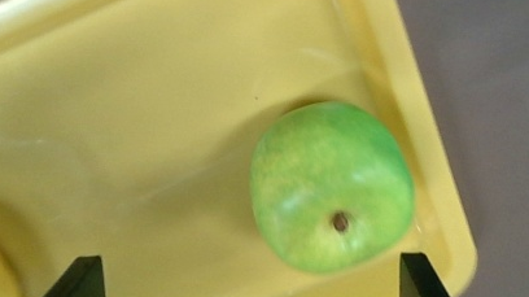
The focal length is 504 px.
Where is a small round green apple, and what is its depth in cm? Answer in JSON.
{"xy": [332, 187], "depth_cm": 22.2}
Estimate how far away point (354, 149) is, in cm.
22.7
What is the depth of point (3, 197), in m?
0.287
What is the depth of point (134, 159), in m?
0.282
